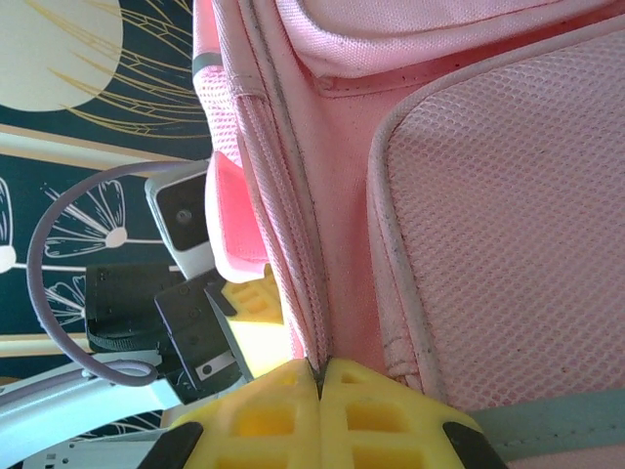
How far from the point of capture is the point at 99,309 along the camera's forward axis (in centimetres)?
26.7

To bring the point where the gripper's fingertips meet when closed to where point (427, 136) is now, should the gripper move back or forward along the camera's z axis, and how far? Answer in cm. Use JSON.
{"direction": "forward", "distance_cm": 2.5}

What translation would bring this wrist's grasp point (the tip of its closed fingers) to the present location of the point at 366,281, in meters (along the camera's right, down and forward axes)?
(0.014, -0.022, 0.020)

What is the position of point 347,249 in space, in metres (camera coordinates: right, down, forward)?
(0.010, 0.003, 0.113)

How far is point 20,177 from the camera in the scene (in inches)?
22.68

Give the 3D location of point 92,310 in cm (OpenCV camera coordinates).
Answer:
(-15.2, 5.0, 26.5)

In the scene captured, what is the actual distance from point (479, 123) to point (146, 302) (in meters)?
0.251

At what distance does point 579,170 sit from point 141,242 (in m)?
0.690

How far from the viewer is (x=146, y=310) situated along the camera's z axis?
0.279m

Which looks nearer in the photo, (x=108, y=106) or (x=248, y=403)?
(x=248, y=403)

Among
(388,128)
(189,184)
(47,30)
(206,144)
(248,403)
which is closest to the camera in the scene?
(248,403)

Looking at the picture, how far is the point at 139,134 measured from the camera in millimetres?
624

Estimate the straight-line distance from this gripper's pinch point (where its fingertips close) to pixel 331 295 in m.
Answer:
0.022

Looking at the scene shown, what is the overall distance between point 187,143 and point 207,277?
1.622 ft

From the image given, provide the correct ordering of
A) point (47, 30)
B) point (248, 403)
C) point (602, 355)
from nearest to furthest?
point (248, 403) → point (602, 355) → point (47, 30)

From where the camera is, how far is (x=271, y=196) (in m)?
0.094

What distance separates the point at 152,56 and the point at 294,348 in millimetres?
638

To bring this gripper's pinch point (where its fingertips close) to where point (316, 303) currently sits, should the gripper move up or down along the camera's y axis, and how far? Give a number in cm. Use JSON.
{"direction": "up", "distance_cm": 1.9}

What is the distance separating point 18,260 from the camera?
2.012ft

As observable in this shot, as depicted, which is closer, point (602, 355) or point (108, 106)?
point (602, 355)

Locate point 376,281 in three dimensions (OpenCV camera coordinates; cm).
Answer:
(1.8, 1.2, 10.9)

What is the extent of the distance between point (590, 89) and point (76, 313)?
779 mm

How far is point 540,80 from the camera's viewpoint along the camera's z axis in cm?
11.9

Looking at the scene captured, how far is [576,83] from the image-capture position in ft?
0.381

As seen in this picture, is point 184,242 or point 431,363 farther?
point 184,242

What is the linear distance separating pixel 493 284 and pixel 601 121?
60 mm

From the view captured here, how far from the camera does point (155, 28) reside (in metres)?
0.584
